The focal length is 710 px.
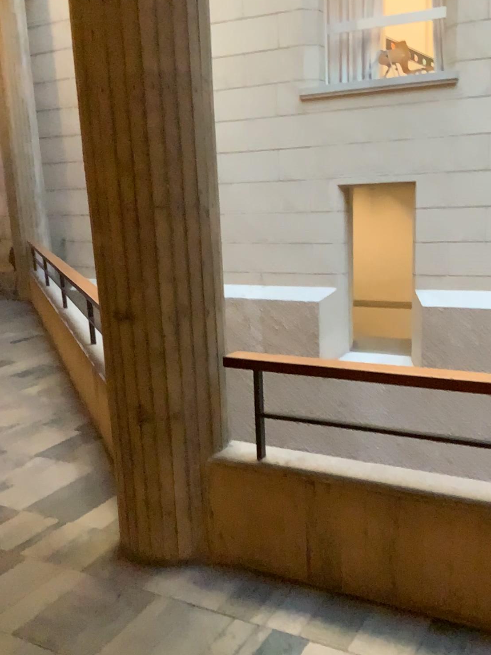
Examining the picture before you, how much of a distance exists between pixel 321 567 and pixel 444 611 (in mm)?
497

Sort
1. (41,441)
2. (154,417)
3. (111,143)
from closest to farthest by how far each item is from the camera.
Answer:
(111,143) < (154,417) < (41,441)

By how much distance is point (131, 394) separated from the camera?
117 inches

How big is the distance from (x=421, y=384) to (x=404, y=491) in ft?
1.34

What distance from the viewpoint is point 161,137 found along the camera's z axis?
2709mm

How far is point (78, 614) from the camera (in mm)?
2732

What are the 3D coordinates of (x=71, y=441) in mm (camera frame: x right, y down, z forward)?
(-1117, 728, 4538)

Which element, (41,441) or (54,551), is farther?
(41,441)

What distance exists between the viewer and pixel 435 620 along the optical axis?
2.61 metres

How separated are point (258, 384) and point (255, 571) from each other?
80 cm

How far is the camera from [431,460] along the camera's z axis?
2647mm

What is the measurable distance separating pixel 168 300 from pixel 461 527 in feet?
4.57

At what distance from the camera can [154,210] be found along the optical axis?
2757 mm

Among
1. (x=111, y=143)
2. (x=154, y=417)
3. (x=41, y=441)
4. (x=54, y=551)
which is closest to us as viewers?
(x=111, y=143)

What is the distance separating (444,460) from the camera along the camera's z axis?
103 inches

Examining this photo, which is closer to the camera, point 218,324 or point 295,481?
point 295,481

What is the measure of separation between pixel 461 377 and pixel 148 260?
1.27 m

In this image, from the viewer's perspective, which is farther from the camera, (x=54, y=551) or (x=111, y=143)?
(x=54, y=551)

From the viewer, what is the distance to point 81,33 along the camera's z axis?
8.70 ft

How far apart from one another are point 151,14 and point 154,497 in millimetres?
1915

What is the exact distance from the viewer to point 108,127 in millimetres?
2723

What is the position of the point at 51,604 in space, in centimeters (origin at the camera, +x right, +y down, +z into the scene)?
(-77, 111, 280)

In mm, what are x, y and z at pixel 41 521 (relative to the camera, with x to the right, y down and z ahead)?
(-1016, 964, 3510)
